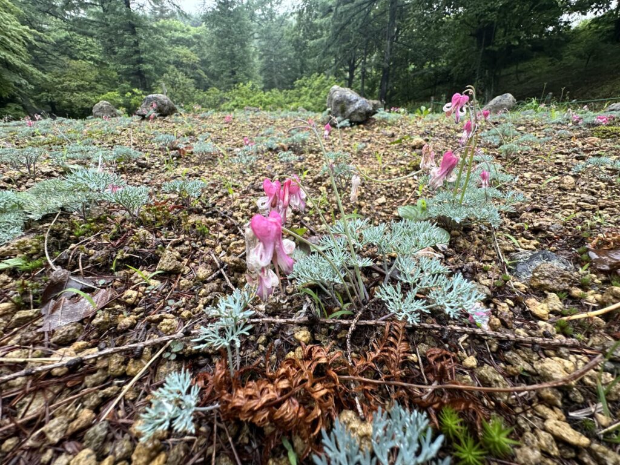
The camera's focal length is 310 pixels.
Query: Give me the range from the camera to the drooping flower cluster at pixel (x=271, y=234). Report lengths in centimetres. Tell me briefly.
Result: 14.5 cm or so.
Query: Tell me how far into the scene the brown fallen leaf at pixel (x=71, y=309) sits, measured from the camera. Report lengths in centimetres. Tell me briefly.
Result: The brown fallen leaf at pixel (x=71, y=309) sits about 19.2 cm away.
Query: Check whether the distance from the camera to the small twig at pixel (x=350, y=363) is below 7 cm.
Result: No.
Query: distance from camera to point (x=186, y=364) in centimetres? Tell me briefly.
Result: That's 16.9 cm.
